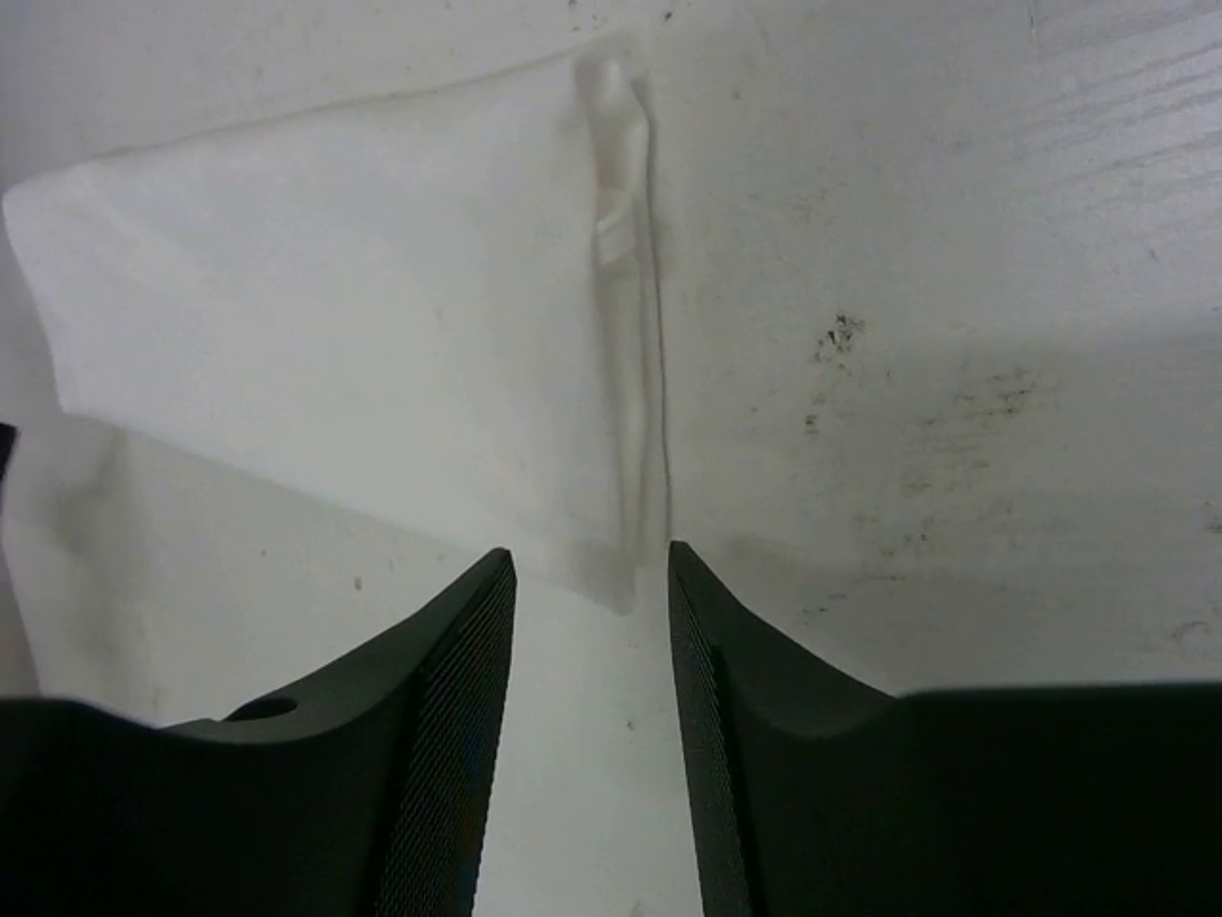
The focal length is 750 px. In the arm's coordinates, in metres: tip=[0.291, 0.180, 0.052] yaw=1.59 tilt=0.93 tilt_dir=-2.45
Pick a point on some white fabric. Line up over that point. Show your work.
White fabric: at (384, 306)
Where the gripper would land: (689, 524)
Gap right in the picture ≈ -0.109 m
Gap up in the picture ≈ 0.052 m
Picture right, in the arm's axes = (cos(yaw), sin(yaw)) = (cos(1.59), sin(1.59)) = (-0.019, 1.000)
Picture up, in the arm's axes = (-sin(yaw), cos(yaw)) = (-1.000, -0.019)
Move = gap right × picture right + gap up × picture up = -0.109 × (-0.019, 1.000) + 0.052 × (-1.000, -0.019) = (-0.050, -0.110) m
Goal = tip + move = (0.291, 0.180) + (-0.050, -0.110) = (0.241, 0.070) m
Length of the move = √((-0.050)² + (-0.110)²) = 0.121 m
Lined up before the move (within 0.02 m)? 0.121 ≥ 0.02, so no
